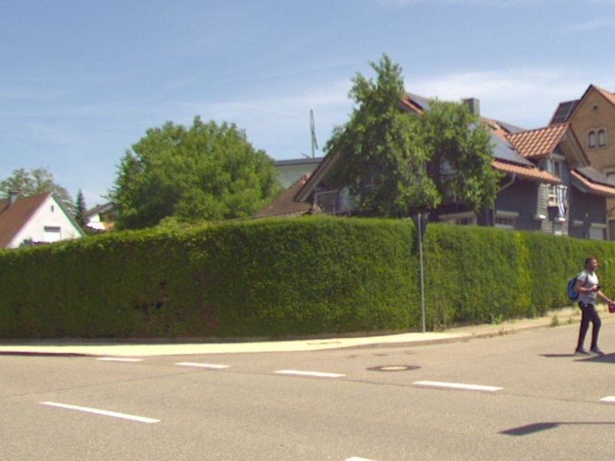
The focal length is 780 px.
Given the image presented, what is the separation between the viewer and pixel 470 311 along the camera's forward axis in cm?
2263

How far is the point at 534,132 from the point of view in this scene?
1315 inches

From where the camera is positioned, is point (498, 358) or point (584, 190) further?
point (584, 190)

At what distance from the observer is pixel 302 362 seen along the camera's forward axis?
14528 mm

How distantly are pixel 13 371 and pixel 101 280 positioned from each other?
18.4 ft

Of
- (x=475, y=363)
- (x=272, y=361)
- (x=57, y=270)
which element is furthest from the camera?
(x=57, y=270)

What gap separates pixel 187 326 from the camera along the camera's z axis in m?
19.5

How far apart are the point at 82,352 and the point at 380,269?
7.20 meters

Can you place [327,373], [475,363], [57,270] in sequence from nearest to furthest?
1. [327,373]
2. [475,363]
3. [57,270]

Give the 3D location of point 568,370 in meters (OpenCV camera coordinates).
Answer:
(3.84, 2.01, 10.99)

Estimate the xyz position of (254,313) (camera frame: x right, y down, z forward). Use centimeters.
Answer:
(-120, 195, 1918)

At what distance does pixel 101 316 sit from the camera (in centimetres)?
2084

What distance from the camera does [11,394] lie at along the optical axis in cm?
1167

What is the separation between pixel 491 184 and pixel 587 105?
28.7 m

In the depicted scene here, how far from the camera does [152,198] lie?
6798 cm

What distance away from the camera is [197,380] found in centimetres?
1218

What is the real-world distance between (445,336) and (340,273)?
10.8ft

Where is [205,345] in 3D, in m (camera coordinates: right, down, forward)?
(-2.31, 2.66, 19.06)

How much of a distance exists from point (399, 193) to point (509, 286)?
471 cm

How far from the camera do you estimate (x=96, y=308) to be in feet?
68.9

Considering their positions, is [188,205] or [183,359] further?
[188,205]

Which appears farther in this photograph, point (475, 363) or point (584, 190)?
point (584, 190)

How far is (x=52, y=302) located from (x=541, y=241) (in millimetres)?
15293
